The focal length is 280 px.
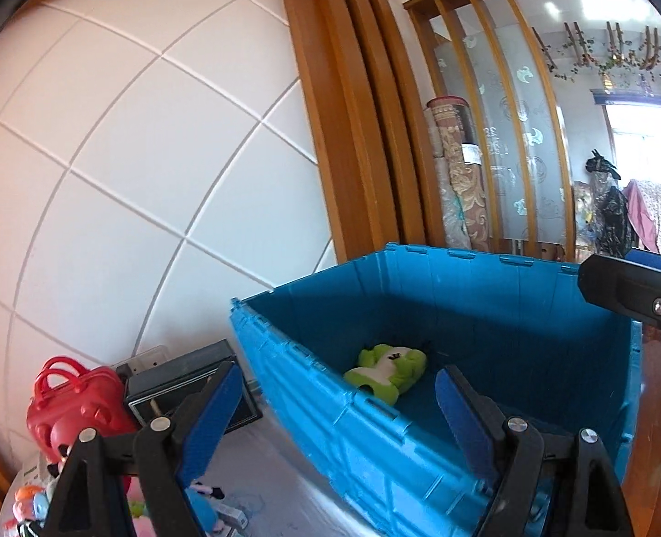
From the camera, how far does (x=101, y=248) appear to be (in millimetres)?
553

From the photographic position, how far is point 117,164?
0.551m

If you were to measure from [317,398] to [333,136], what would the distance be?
766mm

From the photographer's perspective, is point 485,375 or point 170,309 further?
point 170,309

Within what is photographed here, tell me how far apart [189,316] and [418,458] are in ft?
2.401

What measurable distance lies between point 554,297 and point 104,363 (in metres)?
1.032

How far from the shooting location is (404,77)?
88.7 cm

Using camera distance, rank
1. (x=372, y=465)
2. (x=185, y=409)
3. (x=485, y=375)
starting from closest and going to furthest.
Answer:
(x=185, y=409) → (x=372, y=465) → (x=485, y=375)

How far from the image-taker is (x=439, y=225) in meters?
1.061

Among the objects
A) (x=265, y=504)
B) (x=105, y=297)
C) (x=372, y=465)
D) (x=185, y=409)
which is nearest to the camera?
(x=185, y=409)

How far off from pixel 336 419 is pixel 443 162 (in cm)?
118.6

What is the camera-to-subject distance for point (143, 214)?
615mm

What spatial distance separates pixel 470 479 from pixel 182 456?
13.3 centimetres

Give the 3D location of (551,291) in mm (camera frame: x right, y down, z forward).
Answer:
(353, 30, 348)

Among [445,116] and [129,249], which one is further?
[445,116]

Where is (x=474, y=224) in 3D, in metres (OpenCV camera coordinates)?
(0.641, -0.208, 1.133)

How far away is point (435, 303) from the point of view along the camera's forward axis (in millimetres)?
571

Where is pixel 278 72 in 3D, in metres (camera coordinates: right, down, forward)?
(-0.177, -0.661, 0.768)

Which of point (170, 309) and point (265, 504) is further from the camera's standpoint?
point (170, 309)

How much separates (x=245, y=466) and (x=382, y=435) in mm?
439

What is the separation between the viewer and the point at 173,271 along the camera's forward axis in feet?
2.220

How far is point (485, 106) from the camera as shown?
1.140 m

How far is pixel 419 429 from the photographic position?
0.144 metres
